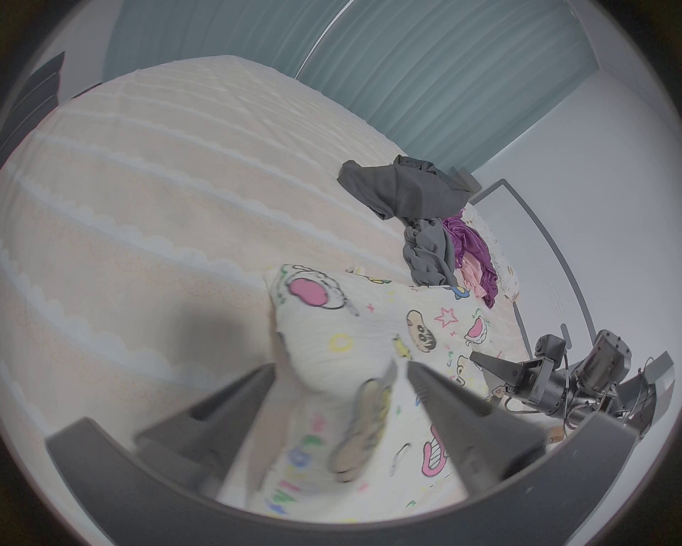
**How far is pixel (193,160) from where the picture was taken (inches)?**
5.8 inches

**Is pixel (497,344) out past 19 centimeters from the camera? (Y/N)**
Y

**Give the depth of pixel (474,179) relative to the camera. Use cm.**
133.5 centimeters

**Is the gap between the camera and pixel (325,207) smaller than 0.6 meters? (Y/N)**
Y

